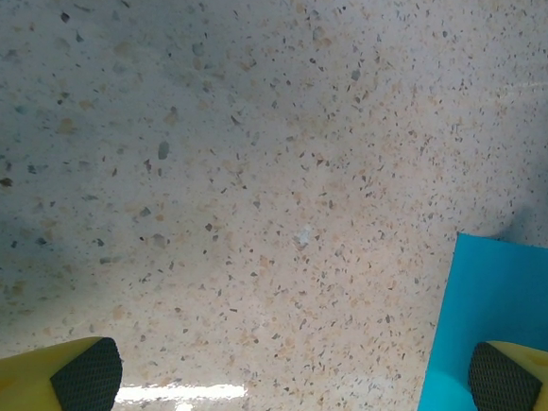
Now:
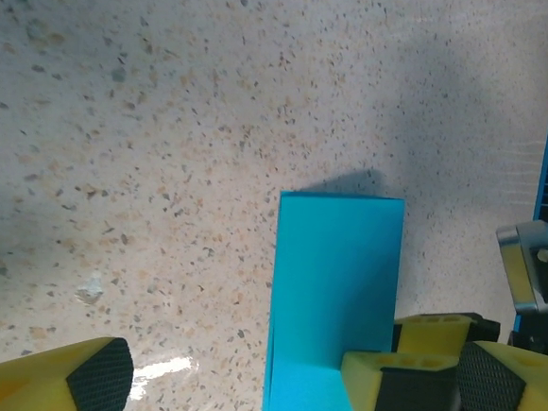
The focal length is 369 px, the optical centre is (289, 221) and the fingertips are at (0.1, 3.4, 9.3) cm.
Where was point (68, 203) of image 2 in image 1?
[305, 164]
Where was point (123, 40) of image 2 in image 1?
[364, 49]
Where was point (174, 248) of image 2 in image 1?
[360, 223]
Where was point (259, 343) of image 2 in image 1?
[398, 333]
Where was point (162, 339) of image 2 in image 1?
[335, 300]
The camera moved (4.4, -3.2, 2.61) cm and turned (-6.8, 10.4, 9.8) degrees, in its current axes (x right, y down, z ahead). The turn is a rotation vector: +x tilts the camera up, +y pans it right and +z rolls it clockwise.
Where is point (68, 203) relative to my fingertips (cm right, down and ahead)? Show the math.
In image 1: (305, 164)
Lens distortion: small
Corrected for the turn = (305, 164) rotated by (6.8, -10.4, -9.8) degrees = (223, 121)
Parallax in x = 223 - 68 = 155 px
Pixels from centre = 223 - 289 = -66 px
Depth = (focal length * move right - pixels from centre * move ahead) / parallax = (369 * 4.4 - (-66) * 2.61) / 155 = (1623.6 - (-172.26)) / 155 = 1795.86 / 155 = 11.6 cm
Right of the camera = (x - centre x) * depth / focal length = (68 - 289) * 11.6 / 369 = -6.9 cm
Down from the camera = (y - centre y) * depth / focal length = (203 - 221) * 11.6 / 369 = -0.6 cm
Offset = (right, down, depth) - fingertips = (-6.9, -0.6, 11.6) - (0.1, 3.4, 9.3) = (-7.0, -4.0, 2.3) cm
Would the fingertips close on that exact spot? no
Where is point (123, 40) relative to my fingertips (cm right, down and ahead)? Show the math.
In image 1: (364, 49)
Lens distortion: small
Corrected for the turn = (364, 49) rotated by (6.8, -10.4, -9.8) degrees = (263, -10)
Parallax in x = 263 - 123 = 140 px
Pixels from centre = 263 - 289 = -26 px
Depth = (focal length * move right - pixels from centre * move ahead) / parallax = (369 * 4.4 - (-26) * 2.61) / 140 = (1623.6 - (-67.86)) / 140 = 1691.46 / 140 = 12.1 cm
Right of the camera = (x - centre x) * depth / focal length = (123 - 289) * 12.1 / 369 = -5.4 cm
Down from the camera = (y - centre y) * depth / focal length = (40 - 221) * 12.1 / 369 = -5.9 cm
Offset = (right, down, depth) - fingertips = (-5.4, -5.9, 12.1) - (0.1, 3.4, 9.3) = (-5.5, -9.3, 2.8) cm
Would the fingertips close on that exact spot? no
